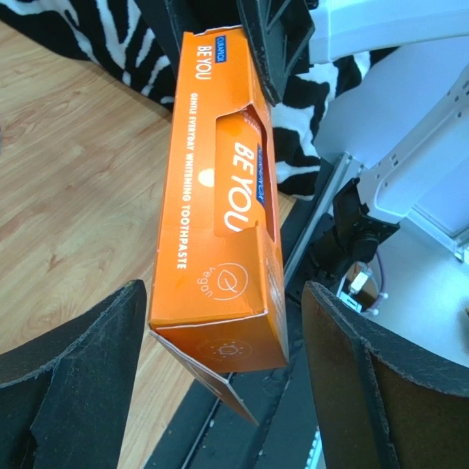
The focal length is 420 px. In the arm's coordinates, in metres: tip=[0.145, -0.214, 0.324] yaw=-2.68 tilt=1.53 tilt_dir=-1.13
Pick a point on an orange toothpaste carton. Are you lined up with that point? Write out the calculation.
Orange toothpaste carton: at (217, 307)
Going straight down, the gripper lands at: (223, 292)
Gap right in the picture ≈ -0.016 m
Gap up in the picture ≈ -0.025 m
Picture right, in the arm's axes = (cos(yaw), sin(yaw)) = (cos(-2.68), sin(-2.68)) = (-0.895, -0.445)
Picture up, in the arm's axes = (-sin(yaw), cos(yaw)) = (0.445, -0.895)
Move = gap right * picture right + gap up * picture up = -0.016 * (-0.895, -0.445) + (-0.025) * (0.445, -0.895) = (0.003, 0.029) m
New position = tip + move = (0.145, -0.214) + (0.003, 0.029) = (0.148, -0.185) m
Length of the move = sqrt(0.003^2 + 0.029^2) = 0.029 m
Lined up (within 0.02 m)? 0.029 >= 0.02, so no
